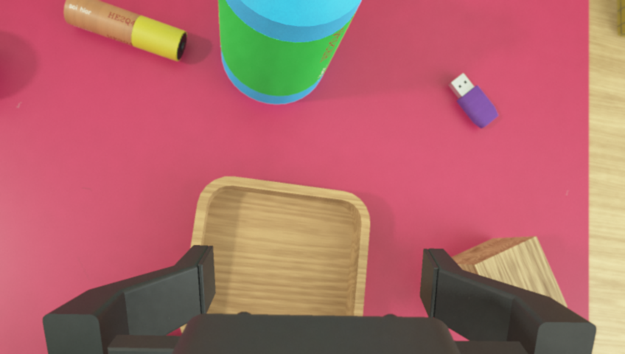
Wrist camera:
Question: Would you say the plug @ 473,102 lies more than 14 cm from where the camera is? Write 1 for yes and 0 for no.
Answer: 1

Question: Between the plug @ 473,102 and the surface at 186,234, what's the distance? No need to be exact. Reply in plain English.
Answer: About 20 cm, straight-line.

Question: What is the distance between the battery @ 126,27 and the tray @ 284,248, measured point to point? No need to be exact. Reply in plain English.
Answer: They're about 16 cm apart.

Question: I'm checking: the surface at 316,209 further than 10 cm from the camera? Write 1 for yes and 0 for no.
Answer: 1

Question: What's the camera depth reading for the tray @ 284,248? No need to be exact. Reply in plain English.
Answer: Approximately 26 cm.

Question: Need depth of the battery @ 126,27 from the camera. No need to be exact. Reply in plain English.
Answer: It's roughly 25 cm from the lens.

Question: Judging by depth only, is the surface at 359,49 nearer to the viewer than the surface at 186,234? Write 1 for yes and 0 for no.
Answer: 0

Question: Looking at this photo, what's the depth of the surface at 593,125? No need to be exact. Reply in plain English.
Answer: Maybe 107 cm.

